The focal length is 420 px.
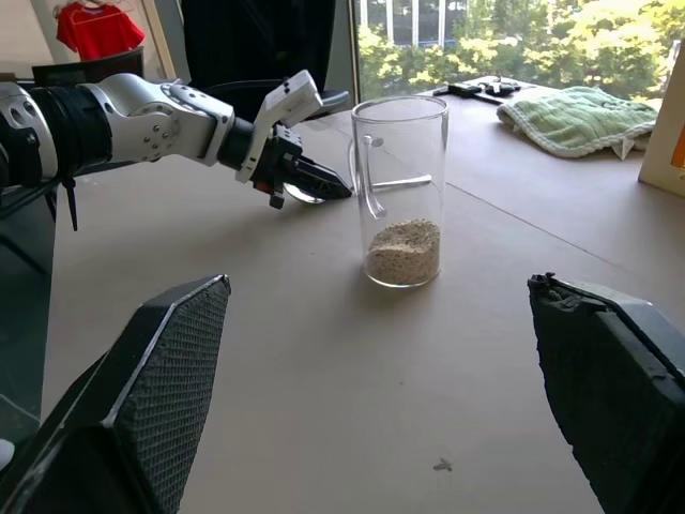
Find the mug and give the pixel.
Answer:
[399, 183]

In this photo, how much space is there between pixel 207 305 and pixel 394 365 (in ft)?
0.62

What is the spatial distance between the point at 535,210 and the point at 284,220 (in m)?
0.23

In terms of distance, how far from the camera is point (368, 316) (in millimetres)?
299

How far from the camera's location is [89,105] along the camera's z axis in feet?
1.01

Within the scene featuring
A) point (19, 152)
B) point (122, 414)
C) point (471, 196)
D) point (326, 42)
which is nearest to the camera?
point (122, 414)

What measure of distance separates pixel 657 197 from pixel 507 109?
0.23 meters

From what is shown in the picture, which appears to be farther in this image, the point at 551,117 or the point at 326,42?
the point at 326,42

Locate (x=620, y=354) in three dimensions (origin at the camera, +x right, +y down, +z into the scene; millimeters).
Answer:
(44, 15, 66)

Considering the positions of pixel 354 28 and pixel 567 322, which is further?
pixel 354 28

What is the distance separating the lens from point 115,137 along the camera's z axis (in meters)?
0.32

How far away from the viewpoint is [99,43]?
35.51 inches

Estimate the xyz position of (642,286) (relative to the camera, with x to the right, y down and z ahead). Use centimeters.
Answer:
(20.6, 1.8, 28.5)

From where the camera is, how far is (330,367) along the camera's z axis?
0.26 m

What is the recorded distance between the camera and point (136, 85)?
0.33 m

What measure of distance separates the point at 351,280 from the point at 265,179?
135mm

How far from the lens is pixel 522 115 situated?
0.53m

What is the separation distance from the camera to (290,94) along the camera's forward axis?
0.36m
